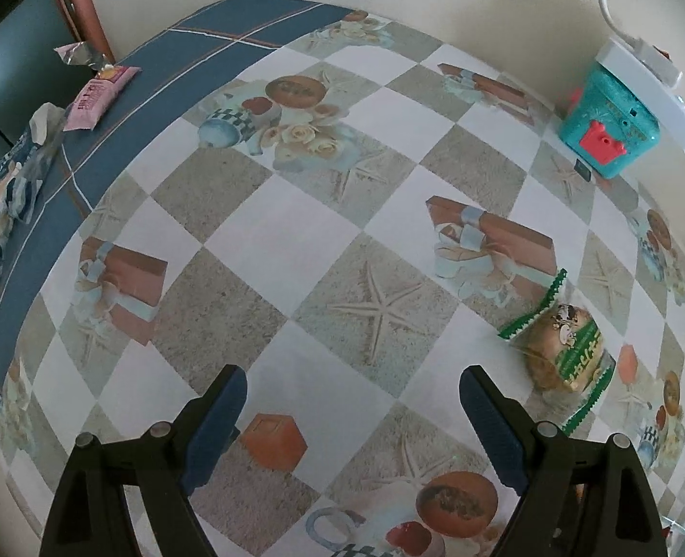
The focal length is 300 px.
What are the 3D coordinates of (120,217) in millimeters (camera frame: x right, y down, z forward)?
(-154, -44, 160)

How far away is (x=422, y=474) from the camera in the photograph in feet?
0.391

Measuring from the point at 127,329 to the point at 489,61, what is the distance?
0.400 meters

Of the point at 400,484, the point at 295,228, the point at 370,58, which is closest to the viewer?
the point at 400,484

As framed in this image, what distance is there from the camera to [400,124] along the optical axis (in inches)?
7.34

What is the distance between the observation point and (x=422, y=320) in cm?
14.4

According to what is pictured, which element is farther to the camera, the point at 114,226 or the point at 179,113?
the point at 179,113

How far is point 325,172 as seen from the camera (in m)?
0.171

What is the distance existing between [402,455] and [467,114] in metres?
0.240

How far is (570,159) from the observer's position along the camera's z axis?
0.190 m

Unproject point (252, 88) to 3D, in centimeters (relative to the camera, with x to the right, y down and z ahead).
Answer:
(-7.5, -15.6, 19.9)

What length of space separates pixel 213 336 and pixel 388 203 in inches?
4.72

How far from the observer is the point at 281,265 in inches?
5.96

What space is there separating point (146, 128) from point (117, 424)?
0.743ft

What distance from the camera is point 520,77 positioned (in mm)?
220

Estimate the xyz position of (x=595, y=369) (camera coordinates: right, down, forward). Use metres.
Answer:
(0.141, 0.050, 0.114)

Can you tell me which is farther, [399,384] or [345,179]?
[345,179]

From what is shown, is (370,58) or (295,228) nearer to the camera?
(295,228)

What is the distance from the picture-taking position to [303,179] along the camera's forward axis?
0.169 m

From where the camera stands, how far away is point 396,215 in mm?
162

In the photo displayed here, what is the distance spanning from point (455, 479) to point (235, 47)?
1.323ft

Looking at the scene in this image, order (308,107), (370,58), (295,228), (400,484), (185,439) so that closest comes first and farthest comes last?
1. (185,439)
2. (400,484)
3. (295,228)
4. (308,107)
5. (370,58)

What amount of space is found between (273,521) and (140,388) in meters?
0.100
